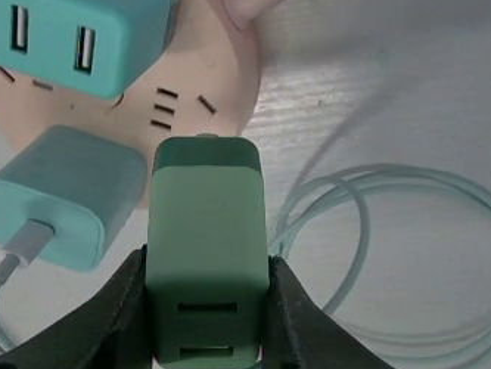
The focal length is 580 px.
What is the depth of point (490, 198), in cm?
22.7
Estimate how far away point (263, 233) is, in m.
0.129
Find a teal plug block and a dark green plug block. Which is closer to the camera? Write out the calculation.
Teal plug block: pixel (75, 180), depth ≈ 19.1 cm
Dark green plug block: pixel (207, 238), depth ≈ 12.5 cm
Comparison: 12.5 < 19.1
Closer: dark green plug block
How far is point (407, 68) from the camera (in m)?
0.207
